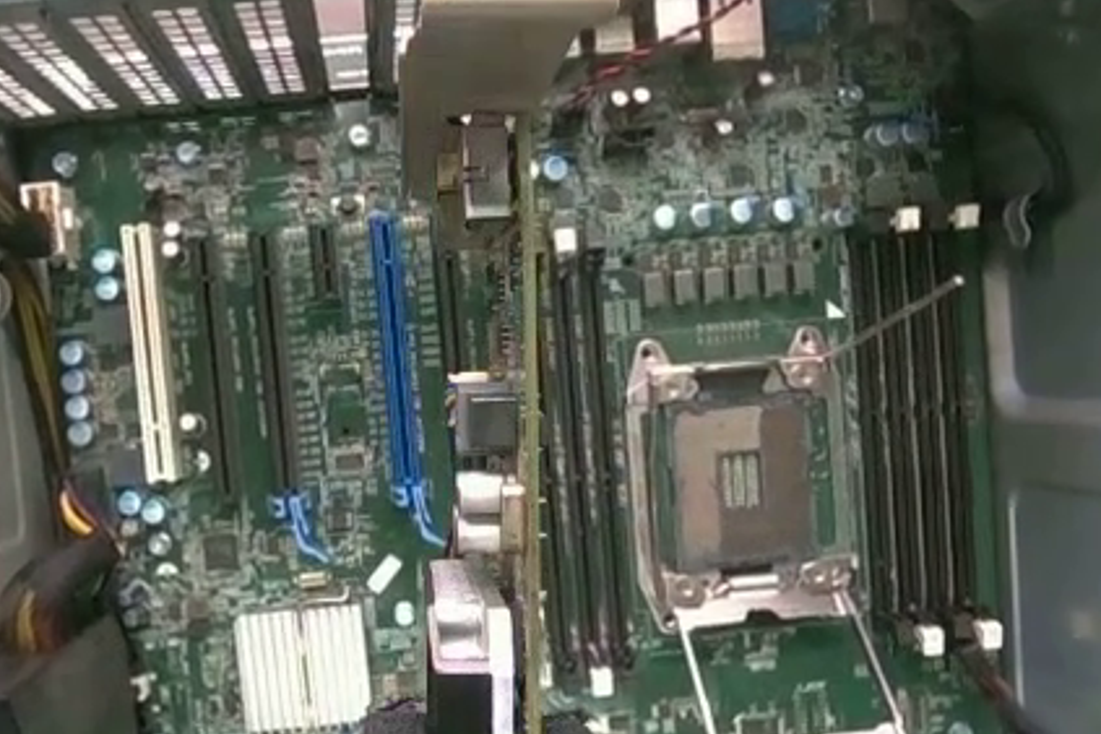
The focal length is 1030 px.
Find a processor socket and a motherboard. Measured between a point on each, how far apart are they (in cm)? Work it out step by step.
Processor socket: at (737, 542), depth ~ 35.8 cm
Motherboard: at (279, 344), depth ~ 35.2 cm
Offset across the image ~ 17.3 cm
Depth offset = 35.8 - 35.2 = 0.6 cm
Straight-line distance = sqrt(offset across the image**2 + depth offset**2) = sqrt(17.3**2 + 0.6**2) = 17.3 cm
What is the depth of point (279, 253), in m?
0.350
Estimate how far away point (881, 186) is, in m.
0.352
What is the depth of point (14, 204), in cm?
28.6
